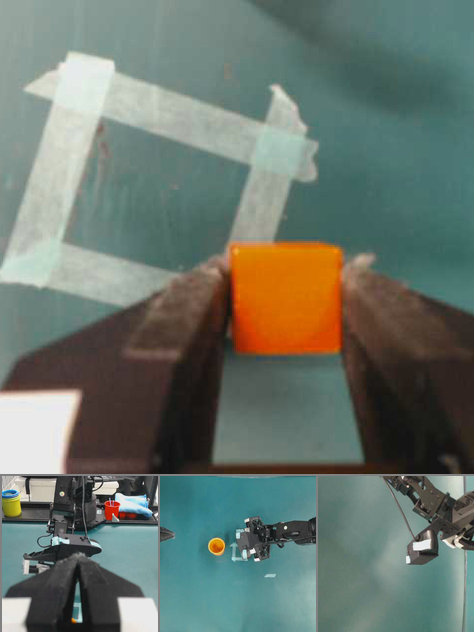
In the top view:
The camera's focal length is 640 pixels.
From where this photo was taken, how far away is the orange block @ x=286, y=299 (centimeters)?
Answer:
15 centimeters
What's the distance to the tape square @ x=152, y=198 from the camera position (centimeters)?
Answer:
16 centimeters
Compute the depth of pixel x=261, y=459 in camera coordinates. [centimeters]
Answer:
17 centimeters
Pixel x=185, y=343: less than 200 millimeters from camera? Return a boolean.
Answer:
true
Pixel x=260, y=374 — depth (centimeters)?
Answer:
17 centimeters
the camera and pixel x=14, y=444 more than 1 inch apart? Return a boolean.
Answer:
true
